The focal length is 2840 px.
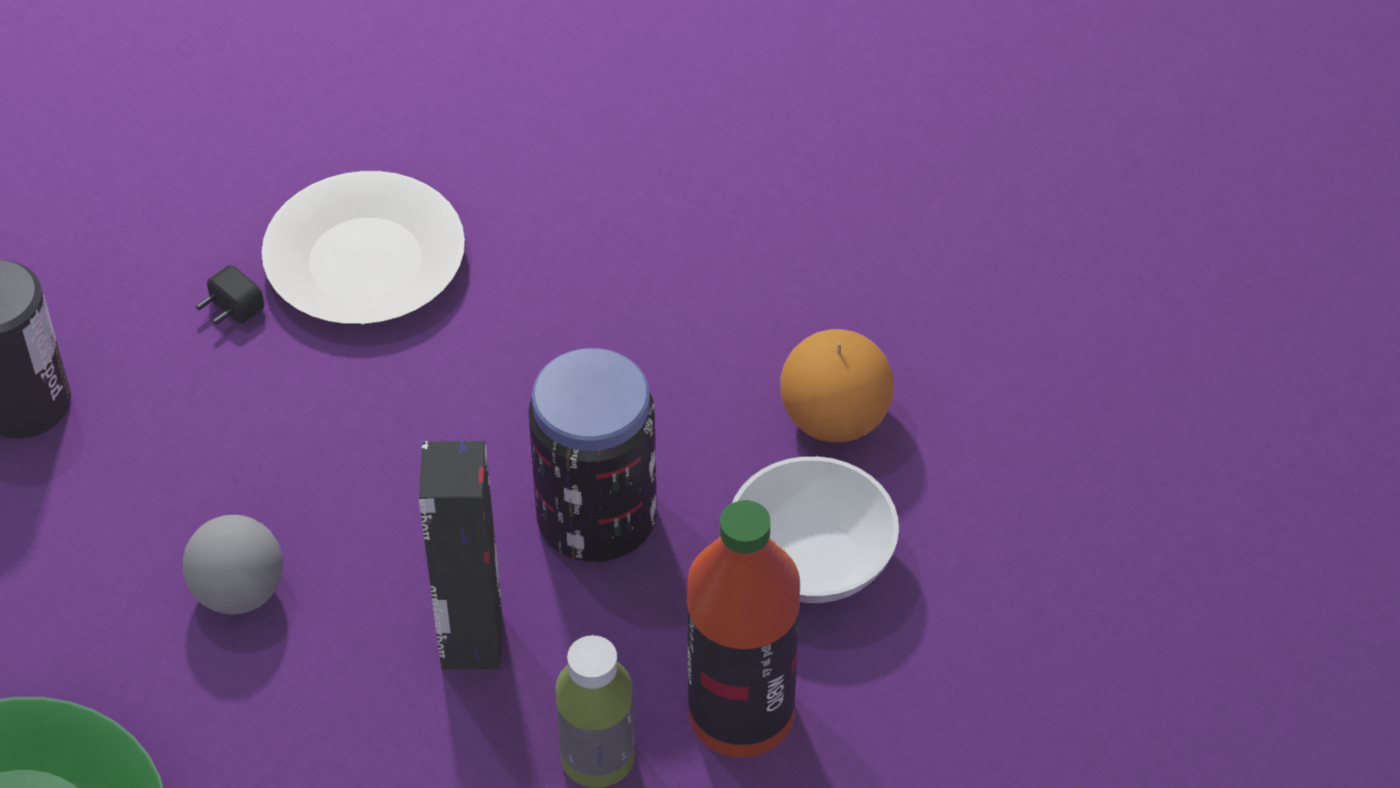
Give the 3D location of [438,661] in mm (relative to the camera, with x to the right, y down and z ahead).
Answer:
(-172, 176, 1872)

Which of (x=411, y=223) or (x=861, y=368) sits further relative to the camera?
(x=411, y=223)

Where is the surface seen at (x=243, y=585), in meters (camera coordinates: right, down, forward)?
(-0.297, 0.125, 1.852)

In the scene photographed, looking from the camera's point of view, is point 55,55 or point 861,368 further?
point 55,55

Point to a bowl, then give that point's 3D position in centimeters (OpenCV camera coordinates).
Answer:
(827, 523), at (8.7, 8.8, 193.6)

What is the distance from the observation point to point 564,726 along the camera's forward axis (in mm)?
1772

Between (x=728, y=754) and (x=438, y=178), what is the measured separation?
54.5 cm

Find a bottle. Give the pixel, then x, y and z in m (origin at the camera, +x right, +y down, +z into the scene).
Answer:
[742,636], at (0.026, 0.146, 1.716)

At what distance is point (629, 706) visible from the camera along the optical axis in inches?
69.49

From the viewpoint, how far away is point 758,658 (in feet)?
5.700

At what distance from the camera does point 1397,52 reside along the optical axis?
2.219 metres

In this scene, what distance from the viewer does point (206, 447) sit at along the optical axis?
198.1cm

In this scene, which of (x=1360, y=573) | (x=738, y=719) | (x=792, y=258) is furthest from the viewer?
(x=792, y=258)

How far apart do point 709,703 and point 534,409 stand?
0.220 meters

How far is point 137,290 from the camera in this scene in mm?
2069

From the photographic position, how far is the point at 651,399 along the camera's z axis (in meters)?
1.855

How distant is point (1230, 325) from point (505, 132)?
0.563 meters

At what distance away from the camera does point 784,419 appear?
78.59 inches

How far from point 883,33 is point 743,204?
21.2 centimetres
